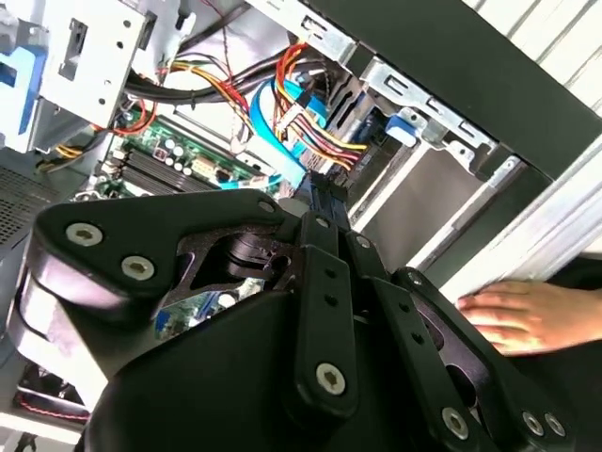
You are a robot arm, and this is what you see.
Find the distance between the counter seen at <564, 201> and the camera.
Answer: It's about 407 millimeters away.
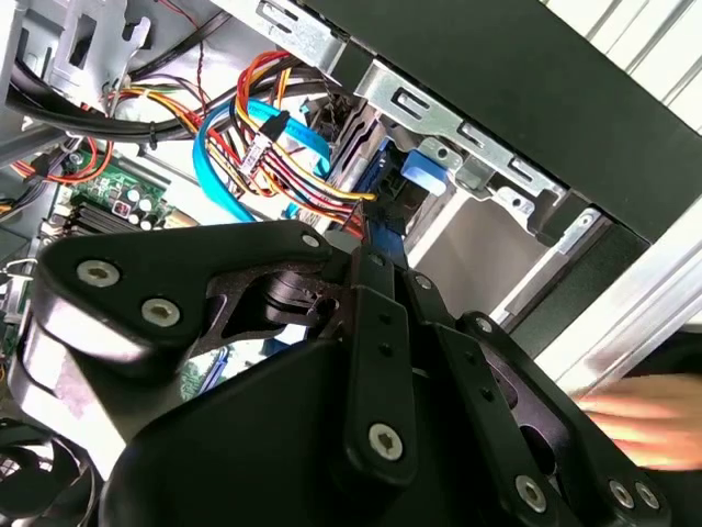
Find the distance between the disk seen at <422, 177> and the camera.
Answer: It's about 156 millimeters away.
